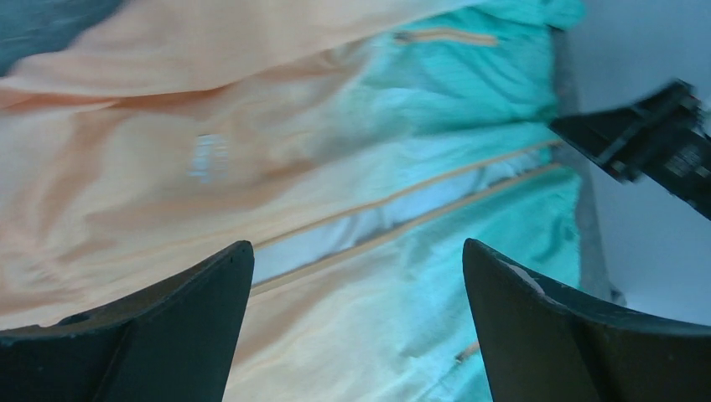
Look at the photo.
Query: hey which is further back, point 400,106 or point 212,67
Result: Point 400,106.
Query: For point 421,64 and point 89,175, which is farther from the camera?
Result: Point 421,64.
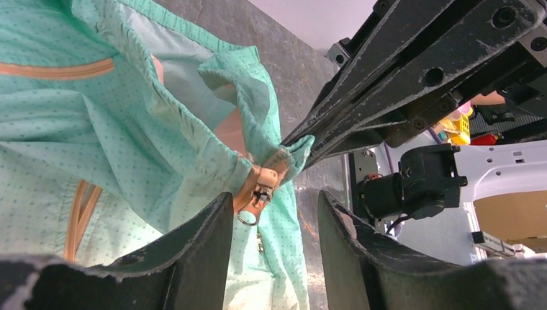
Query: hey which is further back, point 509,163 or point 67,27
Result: Point 509,163.
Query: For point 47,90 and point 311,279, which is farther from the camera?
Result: Point 311,279.
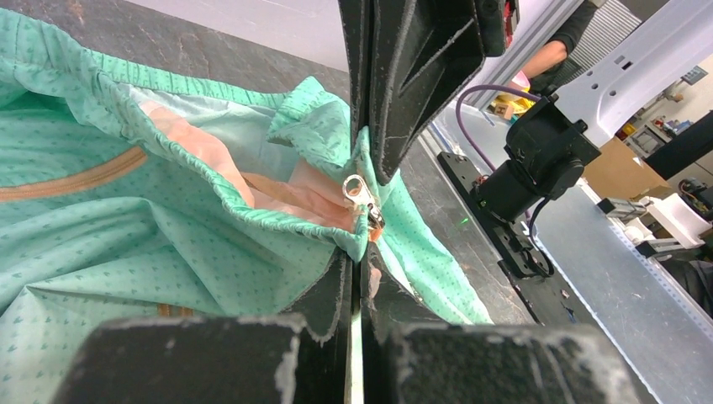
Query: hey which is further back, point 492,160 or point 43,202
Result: Point 492,160.
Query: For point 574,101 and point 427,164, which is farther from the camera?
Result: Point 427,164.
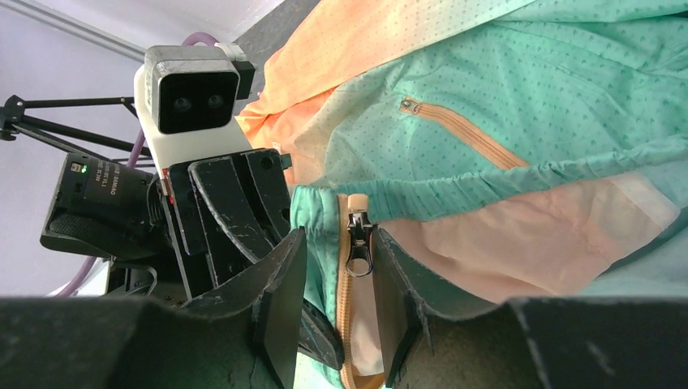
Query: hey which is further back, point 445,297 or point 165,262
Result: Point 165,262.
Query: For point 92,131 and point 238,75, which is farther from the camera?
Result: Point 92,131.
